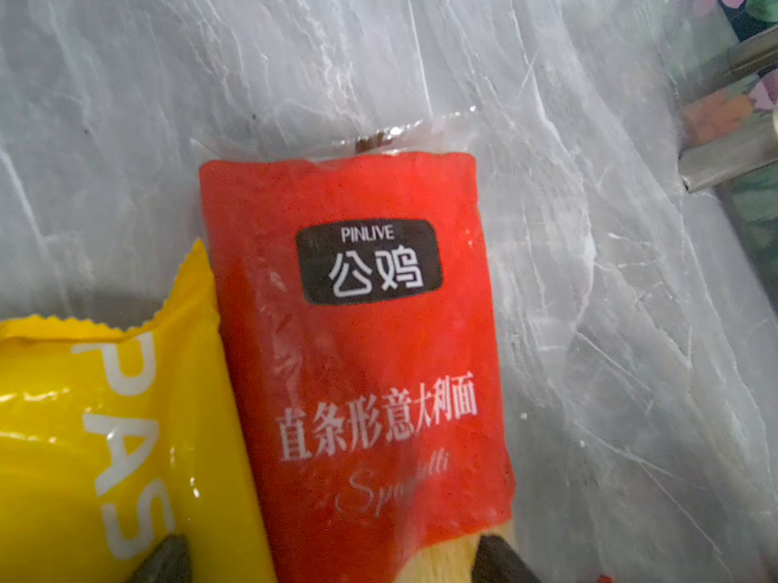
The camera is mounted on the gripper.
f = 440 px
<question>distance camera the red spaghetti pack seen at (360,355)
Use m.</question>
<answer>0.113 m.</answer>
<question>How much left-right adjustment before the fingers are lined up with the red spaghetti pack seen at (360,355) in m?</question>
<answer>Should be 0.005 m to the right.</answer>
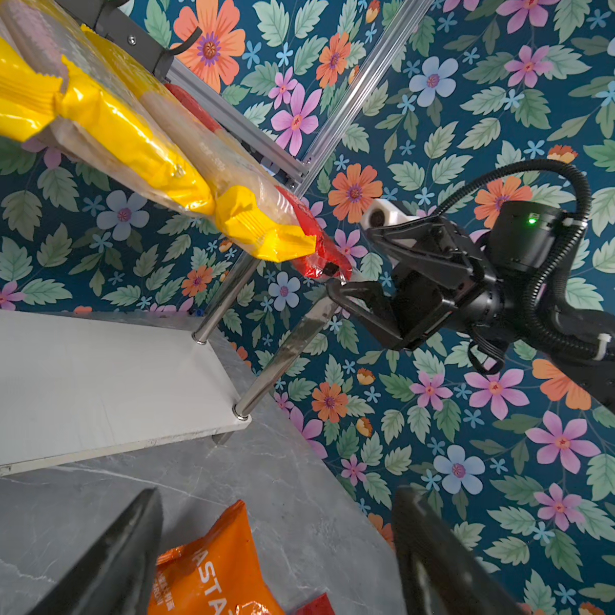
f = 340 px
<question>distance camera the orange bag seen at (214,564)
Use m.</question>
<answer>0.354 m.</answer>
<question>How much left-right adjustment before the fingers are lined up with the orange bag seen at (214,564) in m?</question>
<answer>Should be 0.072 m to the left.</answer>
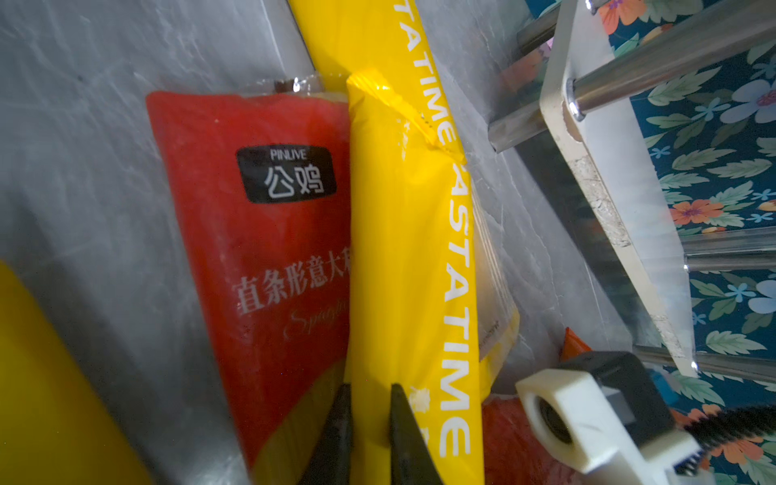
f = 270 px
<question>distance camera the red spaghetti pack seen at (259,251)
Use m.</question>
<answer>0.092 m.</answer>
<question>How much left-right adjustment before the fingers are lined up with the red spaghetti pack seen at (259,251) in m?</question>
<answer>Should be 0.039 m to the left.</answer>
